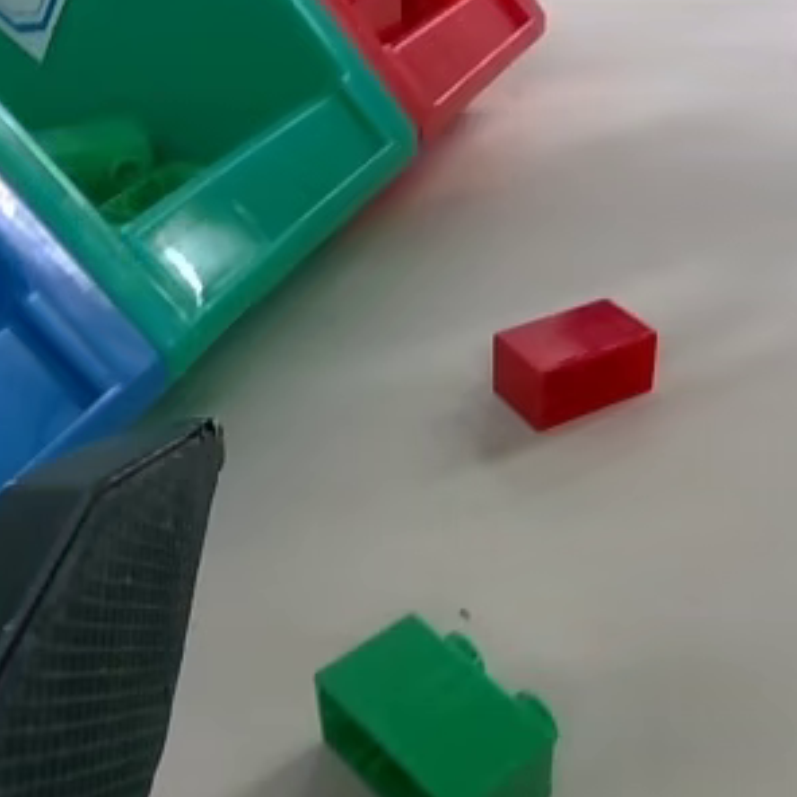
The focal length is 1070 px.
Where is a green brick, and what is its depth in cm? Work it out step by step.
Pixel: (451, 749)
Edge pixels: (376, 793), (489, 680)
Span in pixels = sqrt((489 - 376)**2 + (793 - 680)**2) = 160 px
Real span ~ 2.2 cm
Depth = focal length * real span / span in pixels = 1070 * 2.2 / 160 = 14.7 cm
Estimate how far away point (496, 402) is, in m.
0.238
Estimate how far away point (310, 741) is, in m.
0.162
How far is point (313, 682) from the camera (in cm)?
15.6
